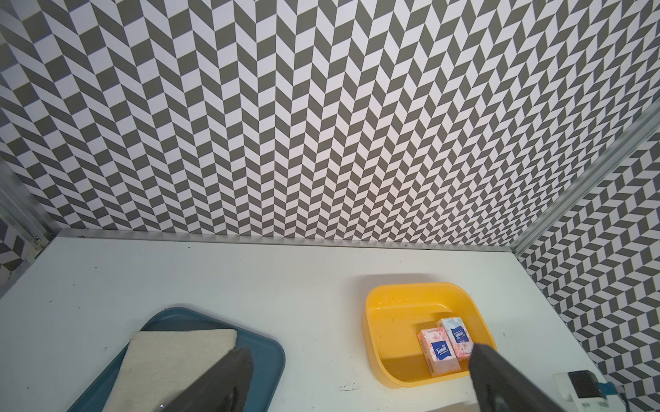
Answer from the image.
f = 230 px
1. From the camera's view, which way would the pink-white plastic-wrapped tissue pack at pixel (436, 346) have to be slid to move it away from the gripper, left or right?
right
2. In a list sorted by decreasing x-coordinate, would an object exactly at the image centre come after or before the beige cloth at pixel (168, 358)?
before
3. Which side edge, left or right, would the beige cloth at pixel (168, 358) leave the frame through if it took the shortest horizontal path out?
left
